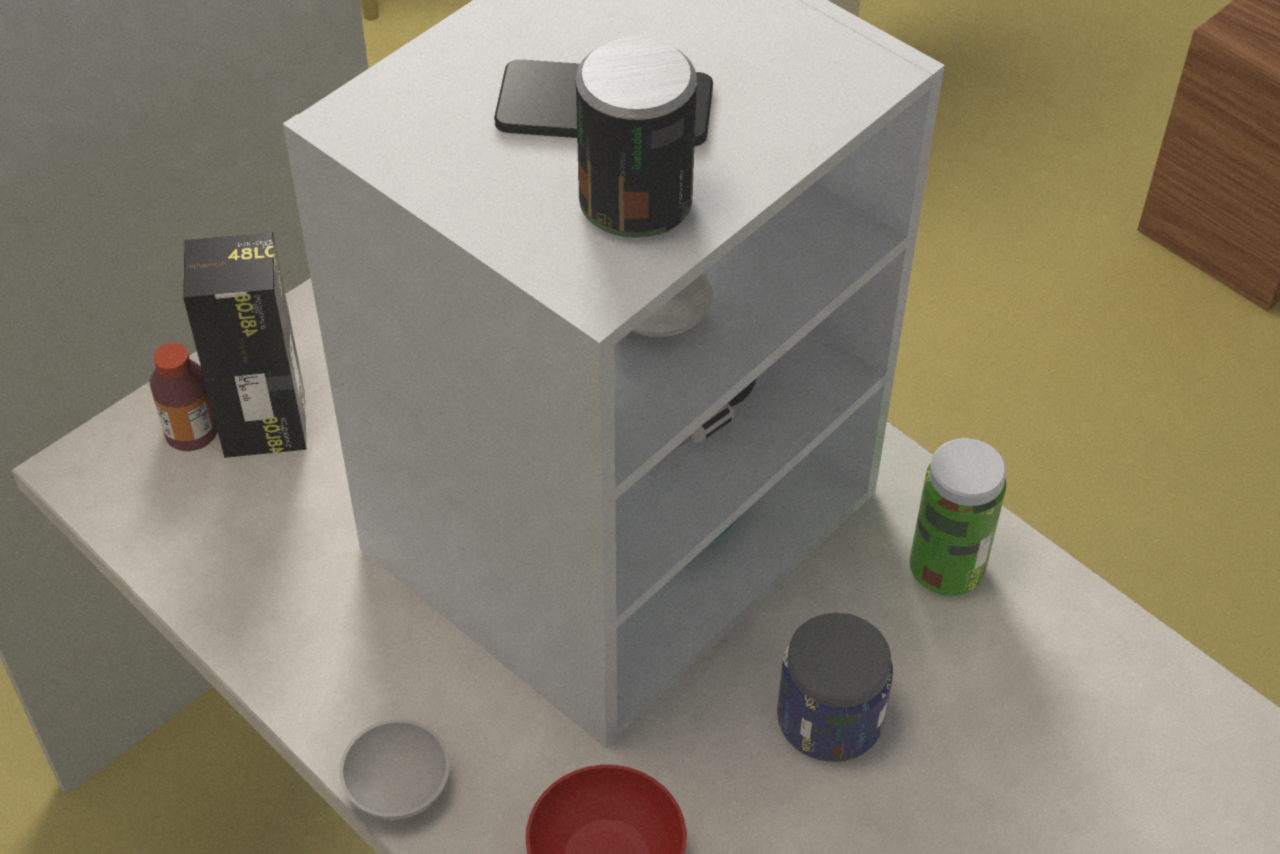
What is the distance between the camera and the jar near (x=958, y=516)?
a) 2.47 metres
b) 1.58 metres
b
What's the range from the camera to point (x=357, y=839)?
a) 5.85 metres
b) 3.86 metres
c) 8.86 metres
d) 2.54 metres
d
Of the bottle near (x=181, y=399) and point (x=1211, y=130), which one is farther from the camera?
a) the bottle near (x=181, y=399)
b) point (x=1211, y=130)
b
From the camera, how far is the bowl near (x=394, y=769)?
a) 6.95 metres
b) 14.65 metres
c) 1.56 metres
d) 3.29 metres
c
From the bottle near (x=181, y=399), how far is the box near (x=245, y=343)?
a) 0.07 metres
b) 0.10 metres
b
